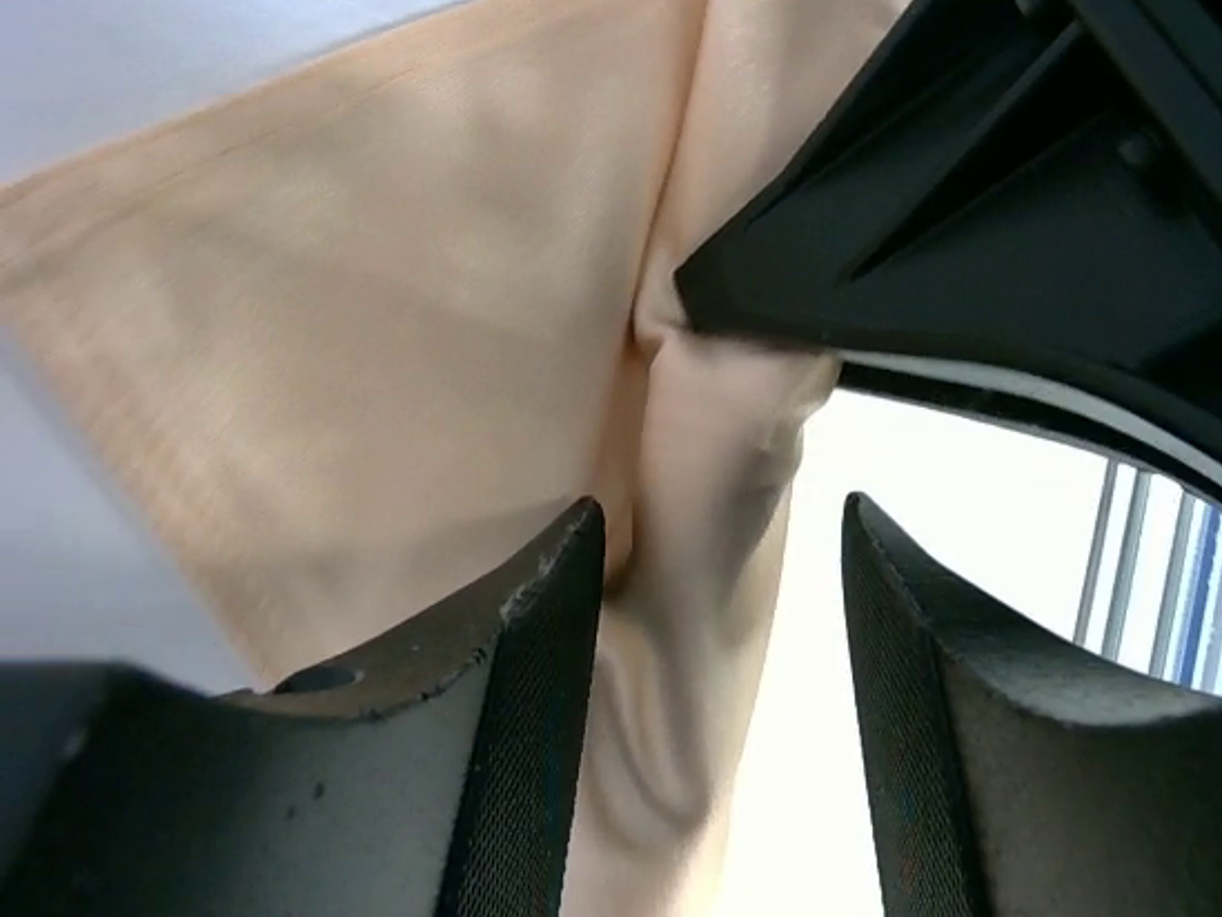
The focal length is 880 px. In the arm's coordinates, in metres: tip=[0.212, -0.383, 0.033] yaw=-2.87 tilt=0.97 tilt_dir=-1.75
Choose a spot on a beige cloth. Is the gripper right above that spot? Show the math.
Beige cloth: pixel (352, 312)
Going straight down, the gripper lands at: (711, 507)
Error right in the image ≈ -0.054 m
Error up in the image ≈ 0.033 m
Image right, in the arm's axes = (cos(yaw), sin(yaw)) = (cos(-2.87), sin(-2.87)) = (-0.963, -0.268)
Image up, in the arm's axes = (-sin(yaw), cos(yaw)) = (0.268, -0.963)
Move = error right · image right + error up · image up = -0.054 · (-0.963, -0.268) + 0.033 · (0.268, -0.963) = (0.061, -0.017) m
Goal = tip + move = (0.212, -0.383) + (0.061, -0.017) = (0.273, -0.400) m
Distance to move = √(0.061² + (-0.017)²) = 0.063 m
Lined up (within 0.02 m)? 0.063 ≥ 0.02, so no
